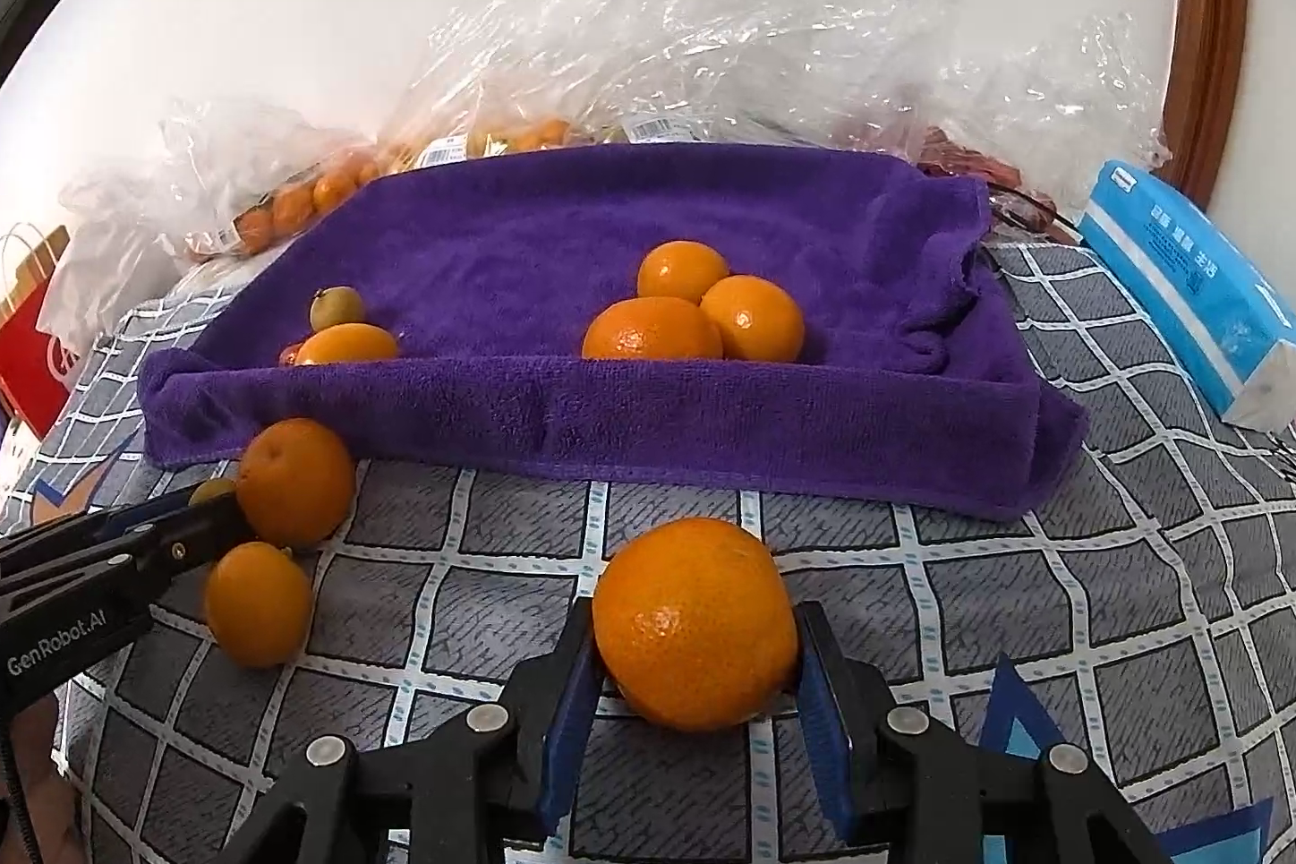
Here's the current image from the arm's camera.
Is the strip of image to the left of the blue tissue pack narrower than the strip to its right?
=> no
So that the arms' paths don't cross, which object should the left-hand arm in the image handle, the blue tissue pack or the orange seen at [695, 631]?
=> the orange
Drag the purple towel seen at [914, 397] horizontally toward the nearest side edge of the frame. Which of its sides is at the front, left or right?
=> right
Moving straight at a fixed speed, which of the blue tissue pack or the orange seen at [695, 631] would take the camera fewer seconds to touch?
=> the orange
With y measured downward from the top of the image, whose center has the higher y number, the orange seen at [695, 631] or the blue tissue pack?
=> the orange
